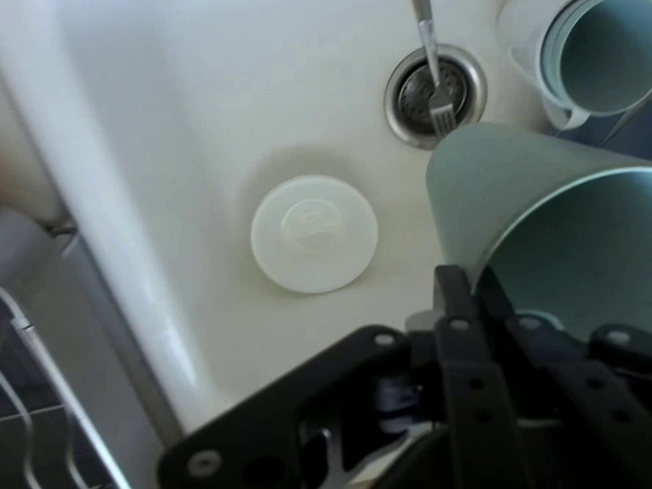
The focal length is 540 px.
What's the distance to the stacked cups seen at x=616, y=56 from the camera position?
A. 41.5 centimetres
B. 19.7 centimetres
A
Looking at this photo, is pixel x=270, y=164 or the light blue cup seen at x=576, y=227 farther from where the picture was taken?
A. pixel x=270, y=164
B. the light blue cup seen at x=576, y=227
A
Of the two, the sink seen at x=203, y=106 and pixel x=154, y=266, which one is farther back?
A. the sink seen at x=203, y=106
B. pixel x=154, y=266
A
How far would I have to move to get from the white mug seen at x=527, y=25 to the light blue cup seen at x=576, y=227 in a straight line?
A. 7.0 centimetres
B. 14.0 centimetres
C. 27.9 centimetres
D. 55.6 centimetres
C
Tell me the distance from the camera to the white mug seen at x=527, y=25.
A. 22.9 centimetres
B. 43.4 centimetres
B
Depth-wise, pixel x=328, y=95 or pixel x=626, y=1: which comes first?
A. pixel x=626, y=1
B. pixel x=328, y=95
A
